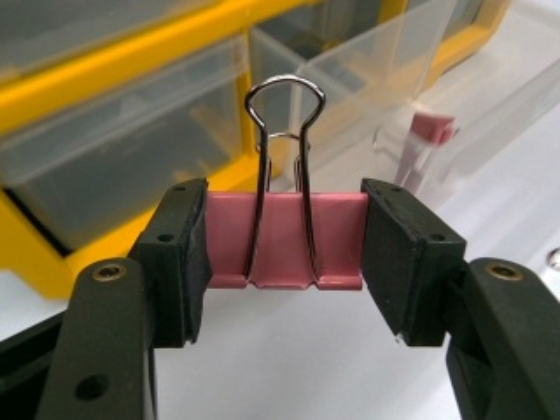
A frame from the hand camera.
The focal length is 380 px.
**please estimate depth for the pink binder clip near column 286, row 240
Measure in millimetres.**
Roughly 99 mm.

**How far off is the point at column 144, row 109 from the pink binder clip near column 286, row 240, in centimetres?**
My estimate is 9.1 cm.

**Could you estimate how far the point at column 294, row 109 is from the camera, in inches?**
7.1 in from the camera.

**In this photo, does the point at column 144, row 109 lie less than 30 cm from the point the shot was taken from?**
yes

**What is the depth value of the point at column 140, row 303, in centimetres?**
About 6.3 cm from the camera.

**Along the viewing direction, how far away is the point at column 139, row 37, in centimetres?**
That's 14.0 cm.

